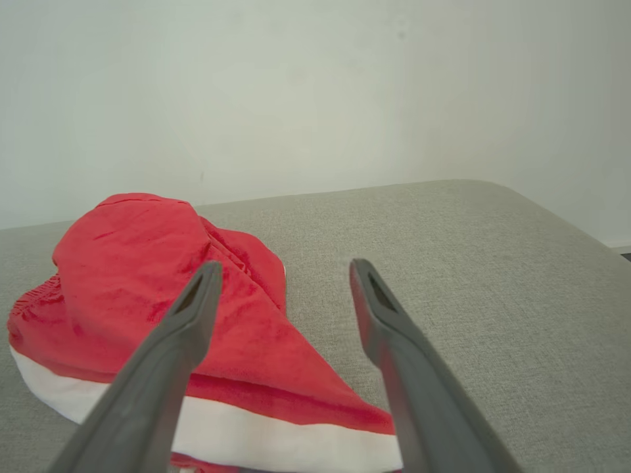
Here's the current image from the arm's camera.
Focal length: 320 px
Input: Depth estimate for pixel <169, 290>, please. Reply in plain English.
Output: Maybe 0.201 m.
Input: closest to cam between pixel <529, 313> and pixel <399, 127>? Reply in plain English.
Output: It looks like pixel <529, 313> is nearer.
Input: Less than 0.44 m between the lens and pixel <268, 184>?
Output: No
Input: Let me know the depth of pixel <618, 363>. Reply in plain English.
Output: 0.218 m, roughly.
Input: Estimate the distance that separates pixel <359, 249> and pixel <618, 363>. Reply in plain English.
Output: 0.207 m
